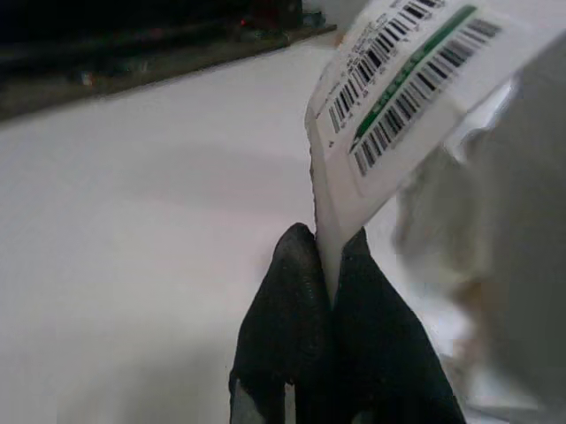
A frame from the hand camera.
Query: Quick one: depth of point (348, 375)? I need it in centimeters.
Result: 6.0 cm
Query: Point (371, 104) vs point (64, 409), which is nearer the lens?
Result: point (371, 104)
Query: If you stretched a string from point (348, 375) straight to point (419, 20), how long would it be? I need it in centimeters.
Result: 6.8 cm
